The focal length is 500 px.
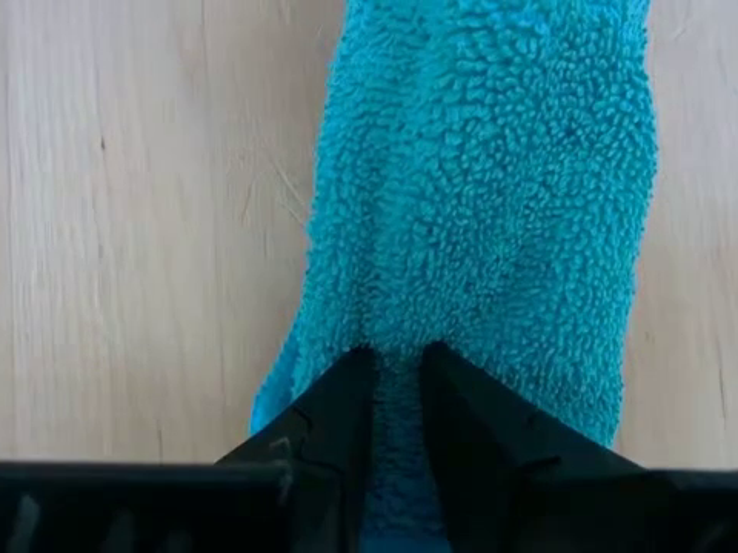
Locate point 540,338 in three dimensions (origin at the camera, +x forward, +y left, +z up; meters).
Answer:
(0.104, -0.035, -0.013)

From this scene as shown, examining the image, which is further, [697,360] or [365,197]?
[697,360]

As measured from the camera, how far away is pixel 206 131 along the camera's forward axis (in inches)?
4.76

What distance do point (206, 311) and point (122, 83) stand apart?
60 millimetres

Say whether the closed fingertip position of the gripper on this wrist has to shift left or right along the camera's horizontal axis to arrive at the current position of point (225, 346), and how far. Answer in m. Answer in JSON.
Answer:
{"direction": "left", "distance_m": 0.040}

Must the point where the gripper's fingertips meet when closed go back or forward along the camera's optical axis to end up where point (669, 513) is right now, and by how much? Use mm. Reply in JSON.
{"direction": "back", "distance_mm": 74}

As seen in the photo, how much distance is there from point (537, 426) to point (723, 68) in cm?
12.5

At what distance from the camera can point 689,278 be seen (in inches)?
5.07

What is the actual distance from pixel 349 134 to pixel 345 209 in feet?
0.051

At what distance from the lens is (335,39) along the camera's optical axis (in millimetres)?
127

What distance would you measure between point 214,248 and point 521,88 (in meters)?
0.076

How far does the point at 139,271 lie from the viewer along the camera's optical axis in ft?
0.379

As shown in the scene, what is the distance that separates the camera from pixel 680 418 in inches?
4.91

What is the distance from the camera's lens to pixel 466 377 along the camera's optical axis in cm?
8.8

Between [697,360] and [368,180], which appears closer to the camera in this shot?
[368,180]

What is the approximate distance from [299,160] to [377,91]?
28 mm

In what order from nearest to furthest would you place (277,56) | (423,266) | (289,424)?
(289,424) → (423,266) → (277,56)

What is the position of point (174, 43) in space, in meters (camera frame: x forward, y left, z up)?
(0.122, 0.049, 0.058)

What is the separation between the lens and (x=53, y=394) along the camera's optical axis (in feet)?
0.363

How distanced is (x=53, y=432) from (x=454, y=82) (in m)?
0.117

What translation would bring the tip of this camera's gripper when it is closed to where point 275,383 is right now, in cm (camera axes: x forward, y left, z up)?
(0.2, 2.8, -0.4)

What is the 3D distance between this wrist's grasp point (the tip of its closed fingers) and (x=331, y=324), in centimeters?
1.9

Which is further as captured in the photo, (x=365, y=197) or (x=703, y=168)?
(x=703, y=168)

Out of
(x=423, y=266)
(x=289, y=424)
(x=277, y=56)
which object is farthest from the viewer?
(x=277, y=56)

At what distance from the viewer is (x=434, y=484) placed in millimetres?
101

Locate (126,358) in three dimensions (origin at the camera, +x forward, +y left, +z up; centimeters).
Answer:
(11.3, 5.6, -1.9)

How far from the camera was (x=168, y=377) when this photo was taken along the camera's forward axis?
114 millimetres
